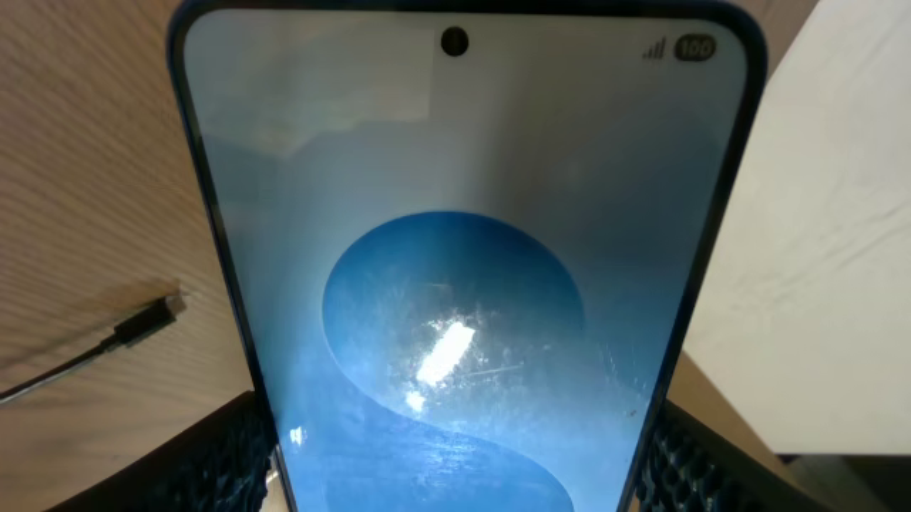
Query: Can you tell me the distance from the gripper's fingers to the phone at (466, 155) in millimeters?
Result: 55 millimetres.
